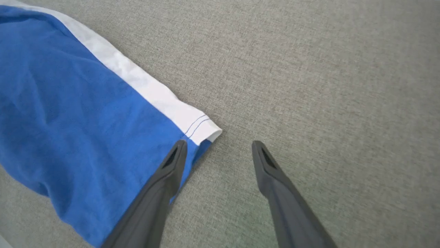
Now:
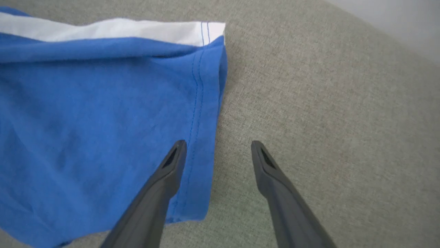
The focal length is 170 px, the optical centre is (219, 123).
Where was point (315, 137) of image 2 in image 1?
[370, 76]
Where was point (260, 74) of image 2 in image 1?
[308, 29]
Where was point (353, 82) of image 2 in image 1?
[399, 31]
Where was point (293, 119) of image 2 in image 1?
[346, 62]
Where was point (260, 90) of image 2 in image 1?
[310, 41]
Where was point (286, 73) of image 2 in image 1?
[333, 27]
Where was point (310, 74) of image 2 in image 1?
[355, 26]
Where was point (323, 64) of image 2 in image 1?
[366, 18]
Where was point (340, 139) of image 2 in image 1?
[396, 77]
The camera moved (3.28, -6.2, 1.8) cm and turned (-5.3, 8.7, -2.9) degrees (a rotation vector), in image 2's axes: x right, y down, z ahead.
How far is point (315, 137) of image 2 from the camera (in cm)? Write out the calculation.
Match in image 1: (370, 76)
Lens distortion: too large to triangulate
Depth by eye ≈ 14.5 cm
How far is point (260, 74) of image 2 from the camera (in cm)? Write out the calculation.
Match in image 1: (308, 29)
Lens distortion: small
Corrected for the turn = (308, 29) rotated by (5.3, -8.7, 2.9) degrees = (286, 19)
Disparity in y = 19 − 74 = -55 px
Pixels from centre = 19 − 123 = -104 px
Depth = (focal length × move down − pixels from centre × move ahead) / disparity = (170 × (-6.2) − (-104) × 1.8) / (-55) = (-1054 − (-187.2)) / (-55) = -866.8 / (-55) = 15.8 cm
